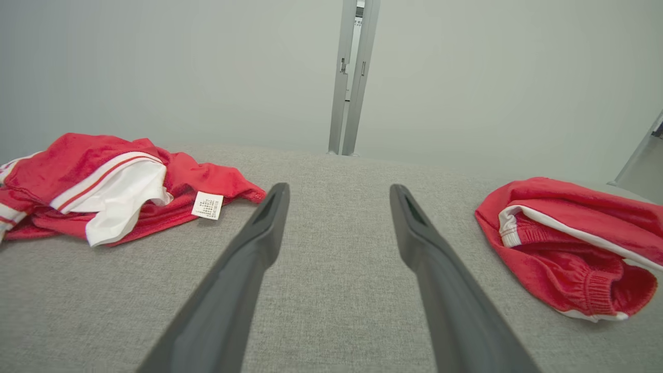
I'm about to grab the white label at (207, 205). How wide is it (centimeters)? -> 2.7
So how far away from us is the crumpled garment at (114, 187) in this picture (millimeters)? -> 266
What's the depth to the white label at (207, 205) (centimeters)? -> 26.5
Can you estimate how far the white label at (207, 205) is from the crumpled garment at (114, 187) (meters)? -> 0.105
